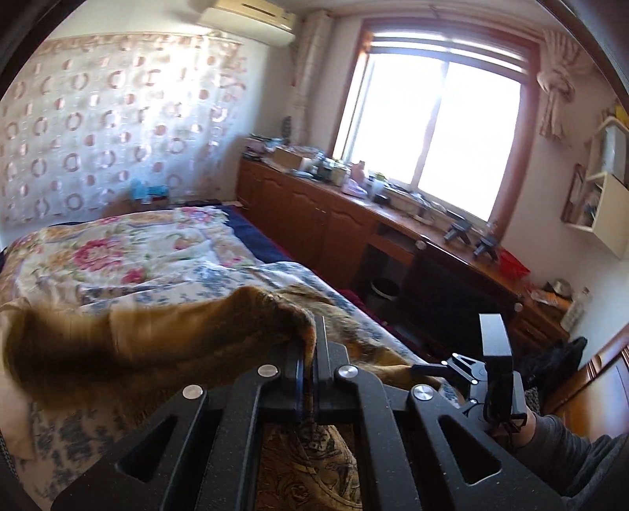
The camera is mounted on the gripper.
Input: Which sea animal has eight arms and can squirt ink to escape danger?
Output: An octopus has eight arms and can squirt ink.
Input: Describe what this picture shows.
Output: A gripper reaches over a bed with rumpled, patterned covers in a bright bedroom, with a cluttered wooden counter below a large window.
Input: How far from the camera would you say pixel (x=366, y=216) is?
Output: 1.38 meters.
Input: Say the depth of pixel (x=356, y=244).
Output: 1.47 meters.
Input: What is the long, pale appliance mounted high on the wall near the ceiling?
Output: It is an air conditioner.
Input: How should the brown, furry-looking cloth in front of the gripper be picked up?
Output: Pinch a raised fold and lift gently.
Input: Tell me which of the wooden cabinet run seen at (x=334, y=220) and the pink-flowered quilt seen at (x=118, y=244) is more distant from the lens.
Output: The wooden cabinet run.
